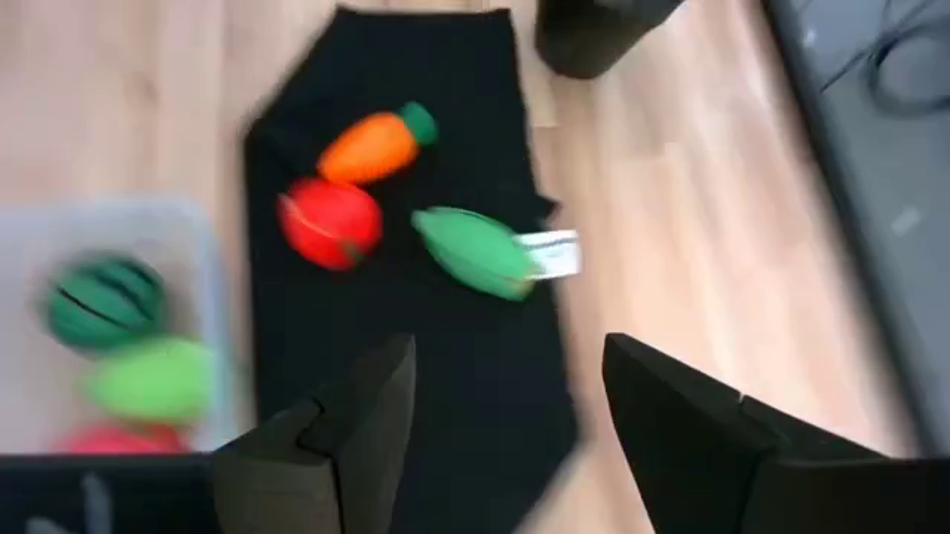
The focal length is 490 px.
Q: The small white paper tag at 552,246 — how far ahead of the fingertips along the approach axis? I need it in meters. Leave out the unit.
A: 0.263
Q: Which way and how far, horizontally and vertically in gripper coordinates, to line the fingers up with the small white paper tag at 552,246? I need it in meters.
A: right 0.054, then down 0.059
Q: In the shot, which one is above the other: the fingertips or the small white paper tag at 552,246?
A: the small white paper tag at 552,246
